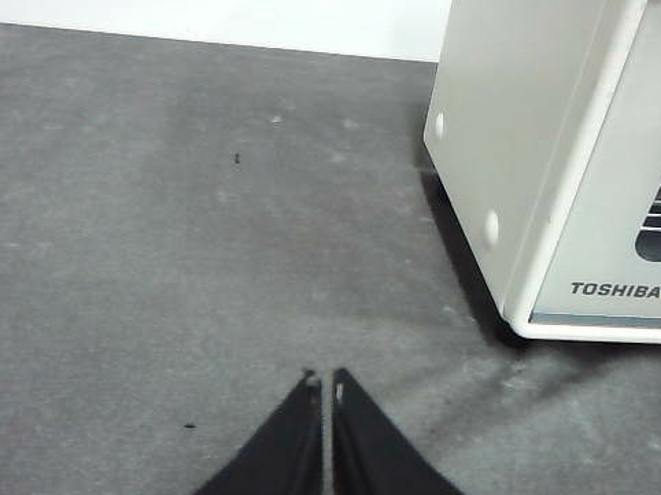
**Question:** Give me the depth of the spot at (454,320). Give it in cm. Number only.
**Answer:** 33.4

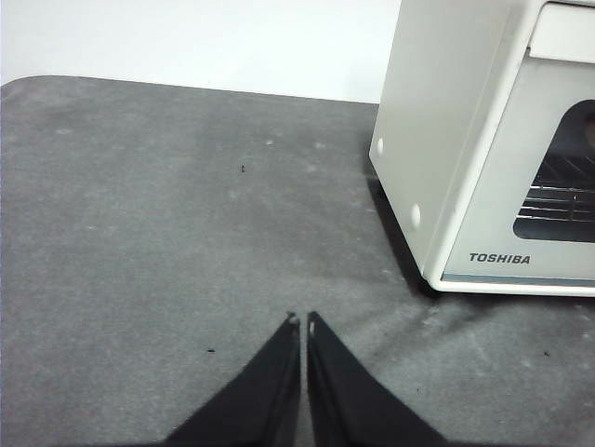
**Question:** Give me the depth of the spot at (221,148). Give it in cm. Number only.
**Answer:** 51.2

